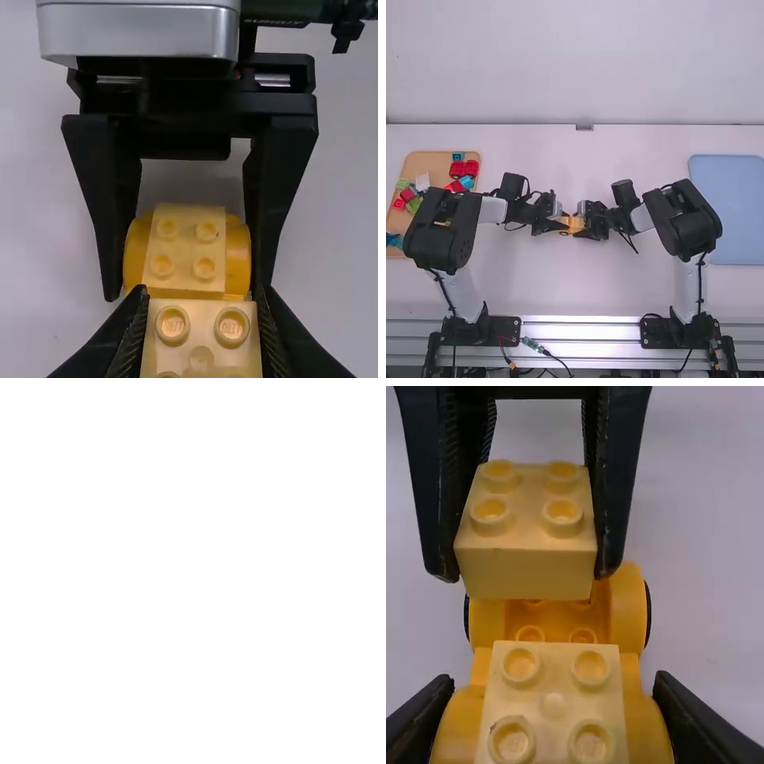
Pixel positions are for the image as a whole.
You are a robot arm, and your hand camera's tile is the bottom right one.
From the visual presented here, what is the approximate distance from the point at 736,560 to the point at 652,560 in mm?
40

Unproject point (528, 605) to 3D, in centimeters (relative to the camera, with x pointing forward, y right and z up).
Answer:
(9.7, -1.5, -1.0)

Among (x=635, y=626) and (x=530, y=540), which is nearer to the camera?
(x=530, y=540)

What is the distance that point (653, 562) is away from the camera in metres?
0.15

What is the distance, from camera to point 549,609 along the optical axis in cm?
9.9

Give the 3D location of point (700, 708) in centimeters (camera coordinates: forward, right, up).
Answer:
(6.8, 2.7, -2.9)

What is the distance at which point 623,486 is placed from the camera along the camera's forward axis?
2.53 inches

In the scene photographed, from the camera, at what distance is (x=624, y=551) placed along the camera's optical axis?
0.15 meters

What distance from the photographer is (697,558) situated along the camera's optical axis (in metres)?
0.15

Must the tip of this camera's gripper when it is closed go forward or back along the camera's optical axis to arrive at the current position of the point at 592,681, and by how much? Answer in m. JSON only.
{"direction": "back", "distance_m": 0.025}

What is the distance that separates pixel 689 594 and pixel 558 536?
0.291 feet

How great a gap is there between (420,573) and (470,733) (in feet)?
0.31

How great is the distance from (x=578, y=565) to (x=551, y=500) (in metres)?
0.02

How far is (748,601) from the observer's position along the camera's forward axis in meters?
0.14

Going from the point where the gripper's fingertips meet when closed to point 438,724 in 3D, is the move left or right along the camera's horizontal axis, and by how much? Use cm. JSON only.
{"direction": "left", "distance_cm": 2.5}

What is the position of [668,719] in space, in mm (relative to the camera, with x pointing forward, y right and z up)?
(66, 20, -30)

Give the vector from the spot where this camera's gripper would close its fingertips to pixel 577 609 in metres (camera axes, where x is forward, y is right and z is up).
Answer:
(0.005, 0.007, 0.025)

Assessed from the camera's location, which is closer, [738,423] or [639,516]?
[639,516]

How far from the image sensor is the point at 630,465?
64mm

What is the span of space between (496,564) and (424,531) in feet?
0.06

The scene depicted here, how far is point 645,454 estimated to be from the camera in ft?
0.67

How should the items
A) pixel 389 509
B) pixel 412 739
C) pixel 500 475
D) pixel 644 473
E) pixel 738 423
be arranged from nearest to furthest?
1. pixel 412 739
2. pixel 500 475
3. pixel 389 509
4. pixel 644 473
5. pixel 738 423

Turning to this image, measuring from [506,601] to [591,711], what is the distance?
1.63 inches

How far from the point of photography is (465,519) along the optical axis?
70mm

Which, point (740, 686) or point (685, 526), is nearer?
point (740, 686)

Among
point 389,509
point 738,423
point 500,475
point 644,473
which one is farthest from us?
point 738,423

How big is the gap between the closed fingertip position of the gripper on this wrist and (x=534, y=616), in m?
0.02
